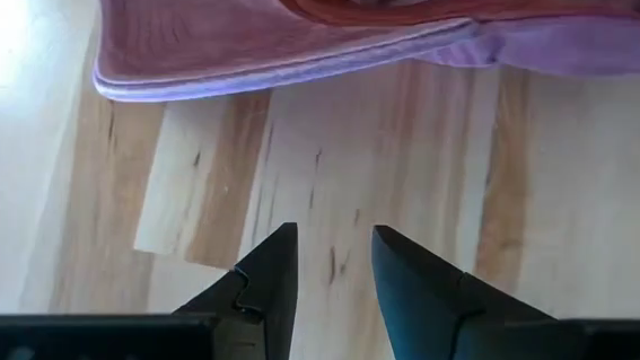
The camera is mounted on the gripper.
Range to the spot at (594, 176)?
approximately 0.157 metres
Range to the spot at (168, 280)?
approximately 0.167 metres
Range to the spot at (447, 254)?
approximately 0.159 metres
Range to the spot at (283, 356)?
approximately 0.079 metres
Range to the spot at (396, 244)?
approximately 0.091 metres
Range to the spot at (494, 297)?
approximately 0.066 metres
